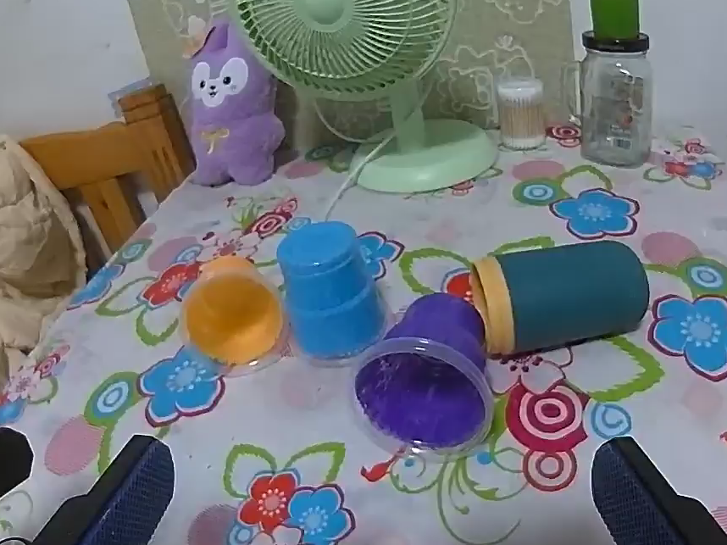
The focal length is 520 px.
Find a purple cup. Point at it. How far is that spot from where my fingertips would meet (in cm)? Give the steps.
Where the fingertips would meet: at (385, 438), depth ≈ 12.9 cm
Purple cup: at (429, 376), depth ≈ 30.3 cm
Forward = object depth - fingertip depth = 30.3 - 12.9 = 17.4 cm
Right of the fingertips ≈ 2.7 cm
Down from the fingertips ≈ 1.1 cm
Straight-line distance = √(forward² + right² + down²) = √(17.4² + 2.7² + 1.1²) = 17.6 cm
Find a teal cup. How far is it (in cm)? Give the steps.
Location: (573, 295)
Edge pixels: (553, 246), (567, 345)
Size in pixels = √((567 - 553)² + (345 - 246)²) = 100 px
Real size ≈ 6.3 cm
Distance = focal length × real size / size in pixels = 520 × 6.3 / 100 = 32.8 cm
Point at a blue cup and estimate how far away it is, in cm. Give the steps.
Location: (331, 291)
Edge pixels: (315, 223), (345, 359)
Size in pixels = √((345 - 315)² + (359 - 223)²) = 139 px
Real size ≈ 9.3 cm
Distance = focal length × real size / size in pixels = 520 × 9.3 / 139 = 34.8 cm
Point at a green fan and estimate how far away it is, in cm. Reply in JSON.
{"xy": [352, 2], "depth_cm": 39.5}
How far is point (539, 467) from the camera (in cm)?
26.2
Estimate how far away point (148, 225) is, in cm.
61.7
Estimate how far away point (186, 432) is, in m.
0.33
